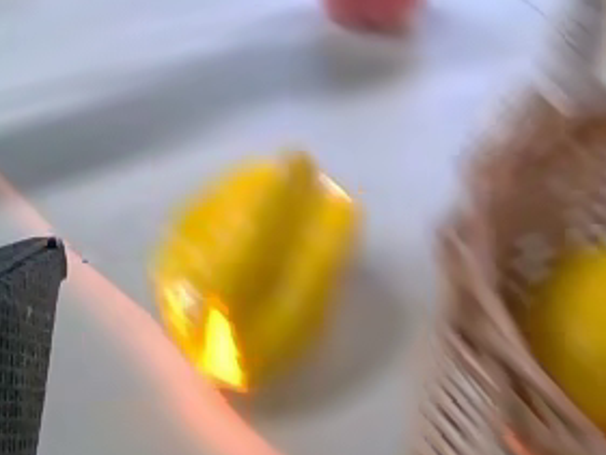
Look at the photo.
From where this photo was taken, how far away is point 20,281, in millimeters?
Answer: 86 millimeters
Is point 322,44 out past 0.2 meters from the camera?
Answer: yes
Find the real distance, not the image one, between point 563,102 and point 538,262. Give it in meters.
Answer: 0.054 meters
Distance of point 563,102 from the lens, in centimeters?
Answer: 26.9 centimeters
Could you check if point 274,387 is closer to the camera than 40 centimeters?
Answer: yes
